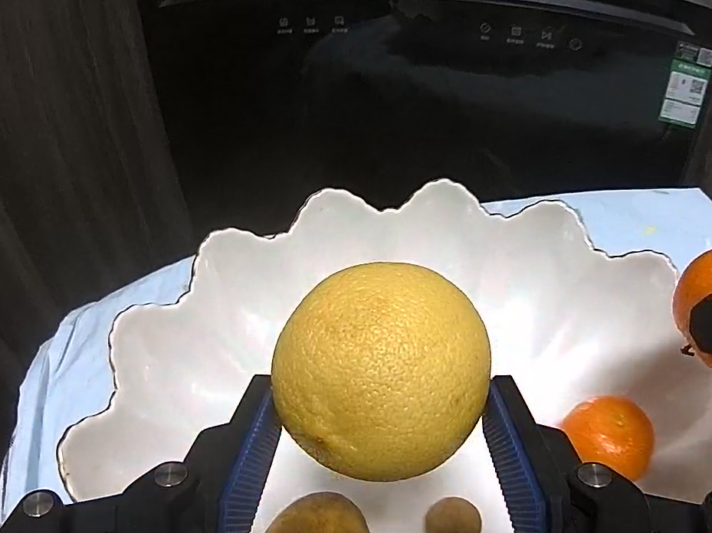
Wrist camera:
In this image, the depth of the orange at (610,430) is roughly 16.9 cm.
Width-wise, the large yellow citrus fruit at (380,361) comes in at 4.9 cm.
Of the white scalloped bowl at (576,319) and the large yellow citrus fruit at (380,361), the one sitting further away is the white scalloped bowl.
